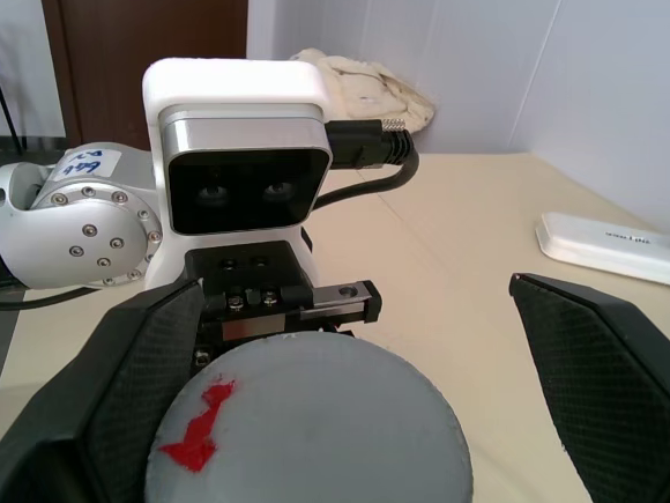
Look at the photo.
Does the gap between the lens and the grey lid at <309, 444> exceed 10 cm? Write 1 for yes and 0 for no.
0

Find how much deeper point <566, 43> is than point <168, 489> in this image. (Unit: cm) Use a full sentence.
The additional distance from the camera to point <566, 43>, beyond point <168, 489>, is 71.6 cm.

Check whether point <131, 402> lies at a greater depth than point <0, 342>. Write 1 for yes and 0 for no.
0

Point <589, 349> and point <194, 76>: which one is nearer to the camera? Use a full sentence.
When point <589, 349> and point <194, 76> are compared by distance to the camera, the closer is point <589, 349>.

Less than 120 cm from the camera: is that where point <508, 133> is? Write 1 for yes and 0 for no.
1

